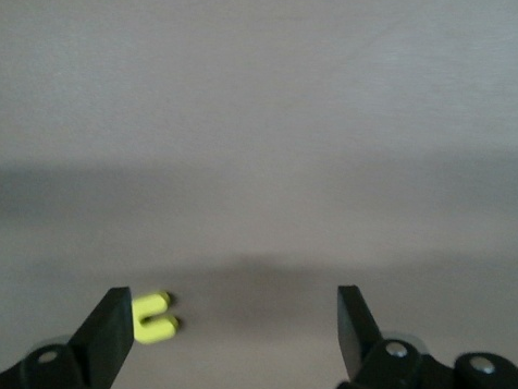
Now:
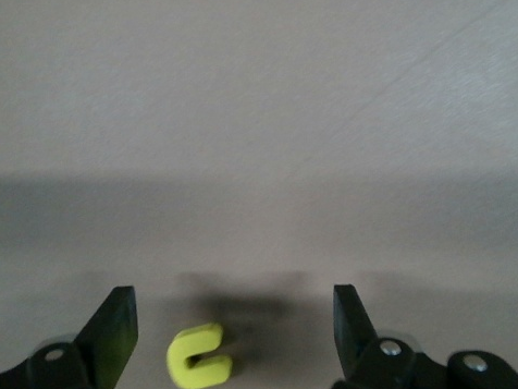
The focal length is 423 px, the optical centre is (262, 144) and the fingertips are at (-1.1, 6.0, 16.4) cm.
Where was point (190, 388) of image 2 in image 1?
[145, 341]
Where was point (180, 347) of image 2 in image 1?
[136, 310]
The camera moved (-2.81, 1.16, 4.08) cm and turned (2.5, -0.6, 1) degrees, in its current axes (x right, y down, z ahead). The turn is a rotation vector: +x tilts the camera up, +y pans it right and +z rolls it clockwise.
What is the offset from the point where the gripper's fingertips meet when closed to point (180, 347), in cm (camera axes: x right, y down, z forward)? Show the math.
In image 1: (136, 310)
Lens distortion: small
Corrected for the turn = (136, 310) rotated by (-2.5, 0.6, -1) degrees = (142, 333)
Parallax in x = 142 − 180 = -38 px
Pixels from centre = 142 − 262 = -120 px
Depth = (focal length × move right − pixels from centre × move ahead) ÷ parallax = (423 × (-2.81) − (-120) × 4.08) ÷ (-38) = (-1188.63 − (-489.6)) ÷ (-38) = -699.03 ÷ (-38) = 18.4 cm
Right of the camera = (x − centre x) × depth ÷ focal length = (180 − 262) × 18.4 ÷ 423 = -3.6 cm
Down from the camera = (y − centre y) × depth ÷ focal length = (347 − 144) × 18.4 ÷ 423 = 8.8 cm
Offset = (right, down, depth) − fingertips = (-3.6, 8.8, 18.4) − (-1.1, 6.0, 16.4) = (-2.5, 2.8, 2.0) cm
Would closing now pinch that exact spot? no
